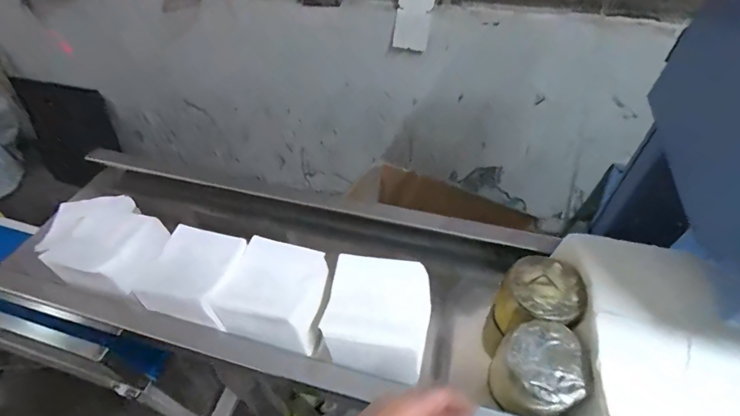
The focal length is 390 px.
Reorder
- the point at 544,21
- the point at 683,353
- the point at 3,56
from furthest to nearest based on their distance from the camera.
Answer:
the point at 3,56 → the point at 544,21 → the point at 683,353

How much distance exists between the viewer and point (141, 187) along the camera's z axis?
30.54 inches

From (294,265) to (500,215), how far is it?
64.8cm

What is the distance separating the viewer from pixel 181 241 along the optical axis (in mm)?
565

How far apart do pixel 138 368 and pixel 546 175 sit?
1324 mm

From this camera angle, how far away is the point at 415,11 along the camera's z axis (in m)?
1.18

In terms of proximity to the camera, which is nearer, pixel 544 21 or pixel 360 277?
pixel 360 277

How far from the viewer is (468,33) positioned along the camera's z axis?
1.17 metres

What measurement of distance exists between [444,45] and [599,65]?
0.47 meters

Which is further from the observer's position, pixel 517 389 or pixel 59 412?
pixel 59 412

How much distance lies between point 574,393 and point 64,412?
1.80 m

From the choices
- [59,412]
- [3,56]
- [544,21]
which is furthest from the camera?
[3,56]

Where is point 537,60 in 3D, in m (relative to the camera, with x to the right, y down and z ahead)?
(0.525, -0.463, 1.219)

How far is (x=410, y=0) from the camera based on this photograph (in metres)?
1.16

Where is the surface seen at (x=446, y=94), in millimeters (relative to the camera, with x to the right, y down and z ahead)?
(267, -395, 1354)

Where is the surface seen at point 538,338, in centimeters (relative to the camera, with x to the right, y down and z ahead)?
(19.8, 15.3, 45.7)

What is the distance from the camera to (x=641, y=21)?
104.9cm

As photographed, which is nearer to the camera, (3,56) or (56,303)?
(56,303)

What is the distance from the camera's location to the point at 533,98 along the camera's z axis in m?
1.29

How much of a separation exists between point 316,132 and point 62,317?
4.233ft

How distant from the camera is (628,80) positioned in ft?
3.75

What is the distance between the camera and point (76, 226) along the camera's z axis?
25.10 inches

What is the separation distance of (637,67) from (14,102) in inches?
102.36
